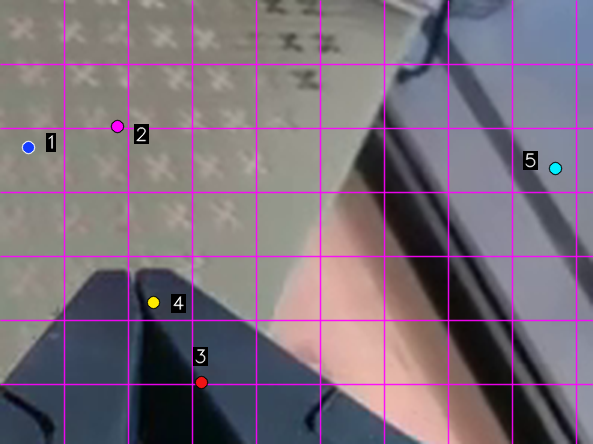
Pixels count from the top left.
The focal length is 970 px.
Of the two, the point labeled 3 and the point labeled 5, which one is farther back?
point labeled 5

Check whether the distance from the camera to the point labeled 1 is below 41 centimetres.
yep

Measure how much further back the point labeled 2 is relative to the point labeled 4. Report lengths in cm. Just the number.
9.9

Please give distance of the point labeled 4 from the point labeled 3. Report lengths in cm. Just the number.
1.7

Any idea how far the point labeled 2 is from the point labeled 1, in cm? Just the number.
2.1

